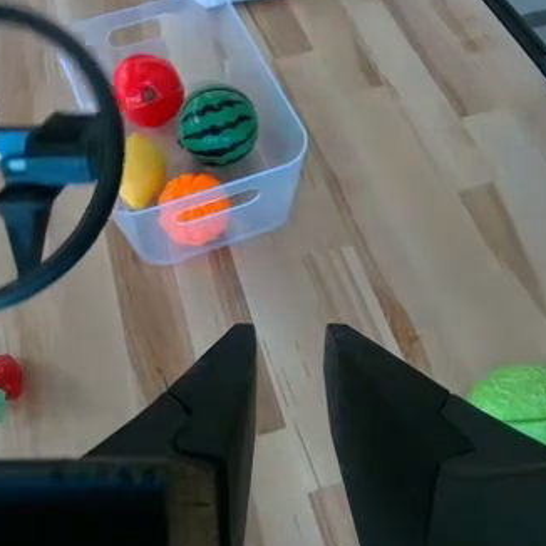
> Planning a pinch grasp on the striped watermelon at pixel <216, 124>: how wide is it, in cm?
5.9 cm
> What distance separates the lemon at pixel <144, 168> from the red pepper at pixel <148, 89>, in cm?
8.2 cm
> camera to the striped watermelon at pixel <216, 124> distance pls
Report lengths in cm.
39.9 cm
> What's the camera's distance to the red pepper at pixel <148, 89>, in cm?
44.0 cm
